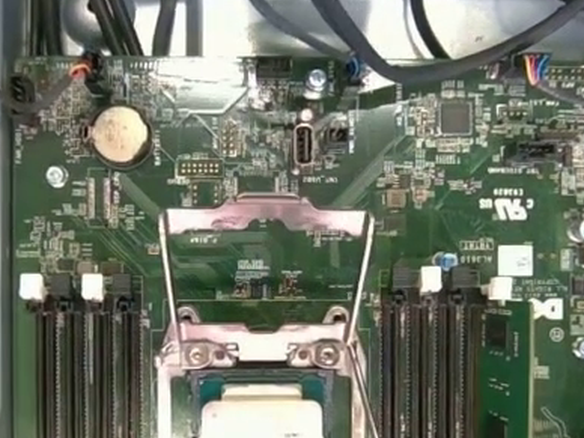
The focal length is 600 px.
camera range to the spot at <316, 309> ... 9 inches
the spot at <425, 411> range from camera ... 8 inches
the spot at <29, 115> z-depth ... 9 inches
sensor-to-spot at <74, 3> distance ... 9 inches
